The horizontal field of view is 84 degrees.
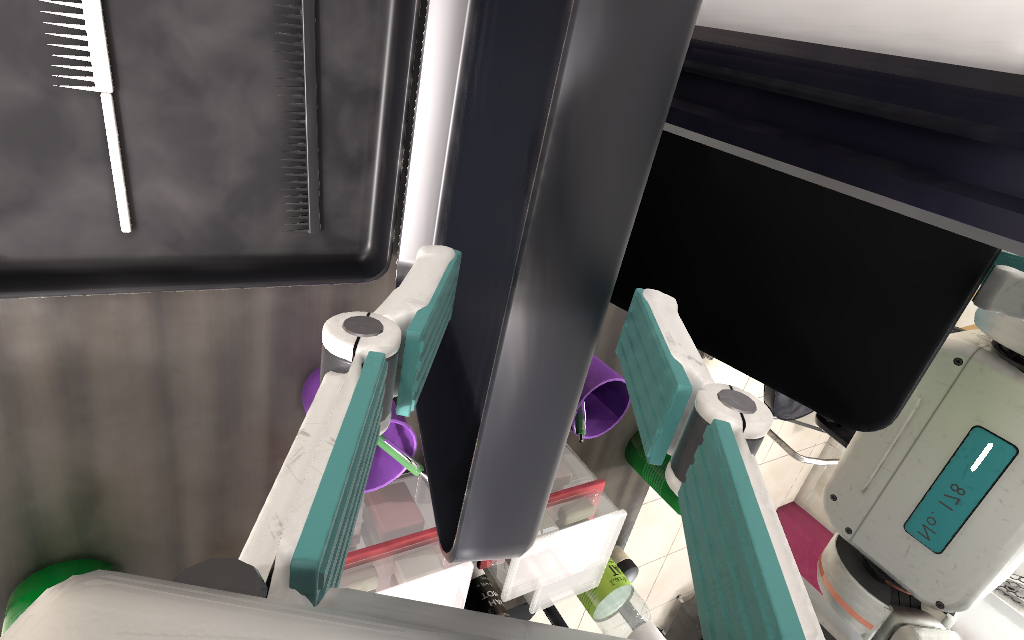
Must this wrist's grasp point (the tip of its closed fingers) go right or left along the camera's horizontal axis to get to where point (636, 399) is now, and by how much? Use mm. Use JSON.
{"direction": "right", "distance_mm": 26}

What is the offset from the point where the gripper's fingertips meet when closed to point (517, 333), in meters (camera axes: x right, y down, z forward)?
(-0.007, 0.002, 0.010)

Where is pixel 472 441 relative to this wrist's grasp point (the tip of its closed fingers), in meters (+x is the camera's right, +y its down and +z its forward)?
(-0.030, 0.064, 0.142)

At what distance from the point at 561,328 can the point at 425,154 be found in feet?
0.940

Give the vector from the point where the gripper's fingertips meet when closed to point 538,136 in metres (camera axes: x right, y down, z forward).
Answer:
(0.003, -0.084, 0.083)

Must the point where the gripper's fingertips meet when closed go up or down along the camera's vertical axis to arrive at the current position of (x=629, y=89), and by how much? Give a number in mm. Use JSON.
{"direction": "up", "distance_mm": 64}

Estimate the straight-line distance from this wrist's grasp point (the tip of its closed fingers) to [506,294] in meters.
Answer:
0.116

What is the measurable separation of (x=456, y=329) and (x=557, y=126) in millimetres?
248

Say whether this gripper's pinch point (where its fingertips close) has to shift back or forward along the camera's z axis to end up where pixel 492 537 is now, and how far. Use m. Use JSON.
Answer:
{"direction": "forward", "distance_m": 0.054}

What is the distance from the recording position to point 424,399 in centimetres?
34.0

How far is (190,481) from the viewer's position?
523 mm

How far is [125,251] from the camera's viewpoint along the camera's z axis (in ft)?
1.317

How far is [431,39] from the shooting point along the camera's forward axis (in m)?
0.393

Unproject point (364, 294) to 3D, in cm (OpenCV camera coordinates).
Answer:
(-13.3, -2.3, 51.9)

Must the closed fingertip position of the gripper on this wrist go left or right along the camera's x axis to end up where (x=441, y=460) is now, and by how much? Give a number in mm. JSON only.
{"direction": "left", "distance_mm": 45}

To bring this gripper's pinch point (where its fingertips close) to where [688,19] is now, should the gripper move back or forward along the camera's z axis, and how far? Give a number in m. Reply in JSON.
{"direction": "back", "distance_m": 0.024}

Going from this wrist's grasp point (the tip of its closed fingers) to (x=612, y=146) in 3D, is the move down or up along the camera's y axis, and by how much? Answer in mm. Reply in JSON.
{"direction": "up", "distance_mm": 50}

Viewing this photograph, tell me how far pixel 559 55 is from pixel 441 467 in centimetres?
20.0

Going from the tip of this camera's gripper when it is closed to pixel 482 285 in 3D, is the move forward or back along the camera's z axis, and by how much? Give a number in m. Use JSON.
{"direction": "forward", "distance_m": 0.159}

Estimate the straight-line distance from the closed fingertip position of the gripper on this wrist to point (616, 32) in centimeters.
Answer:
8.2
